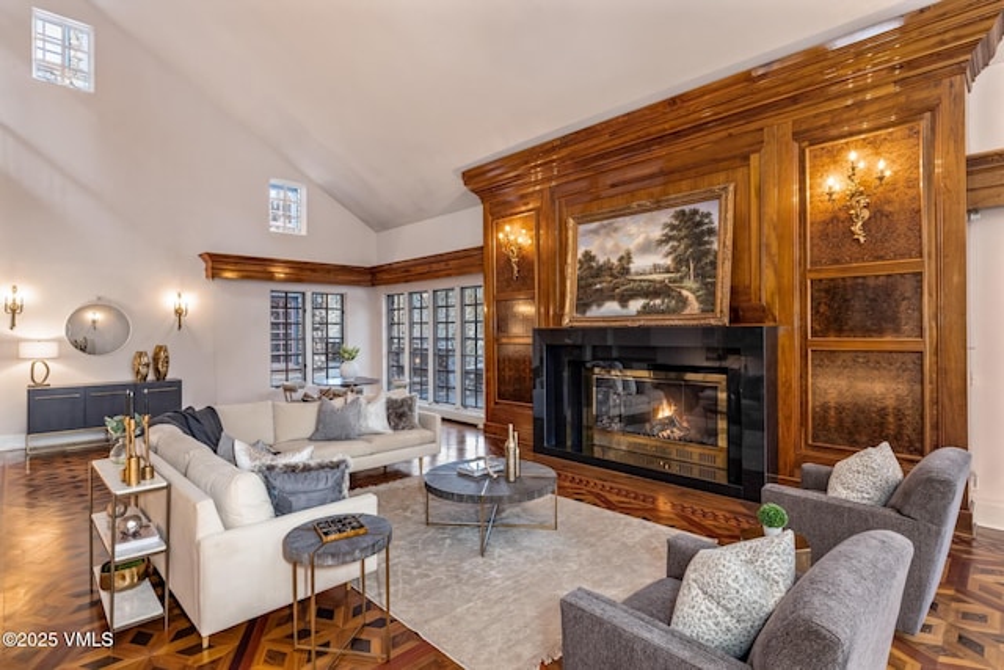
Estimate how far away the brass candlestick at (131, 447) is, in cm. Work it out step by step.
Opposite edges: (132, 417), (130, 486)
Real span ≈ 36.9 cm
Span in pixels = √((132 − 130)² + (486 − 417)²) = 69 px
Focal length ≈ 530 px
Depth = focal length × real span ÷ span in pixels = 530 × 36.9 ÷ 69 = 283.4 cm
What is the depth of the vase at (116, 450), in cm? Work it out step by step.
Opposite edges: (123, 436), (117, 464)
Real span ≈ 18.3 cm
Span in pixels = √((123 − 117)² + (464 − 436)²) = 29 px
Depth = focal length × real span ÷ span in pixels = 530 × 18.3 ÷ 29 = 334.4 cm
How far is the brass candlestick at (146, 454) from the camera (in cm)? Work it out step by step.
Opposite edges: (148, 414), (148, 481)
Real span ≈ 35.9 cm
Span in pixels = 481 − 414 = 67 px
Depth = focal length × real span ÷ span in pixels = 530 × 35.9 ÷ 67 = 284.0 cm
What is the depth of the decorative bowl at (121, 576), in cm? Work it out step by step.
Opposite edges: (99, 577), (149, 573)
Real span ≈ 28.0 cm
Span in pixels = √((149 − 99)² + (577 − 573)²) = 50 px
Depth = focal length × real span ÷ span in pixels = 530 × 28.0 ÷ 50 = 296.8 cm
